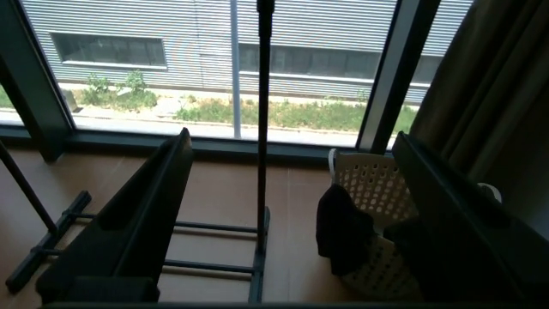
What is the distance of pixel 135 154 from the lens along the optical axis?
1028 mm

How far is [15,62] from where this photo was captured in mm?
797

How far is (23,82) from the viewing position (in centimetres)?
82.3

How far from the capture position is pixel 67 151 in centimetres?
102.6

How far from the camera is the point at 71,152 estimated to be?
3.367 ft

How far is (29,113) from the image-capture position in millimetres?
857
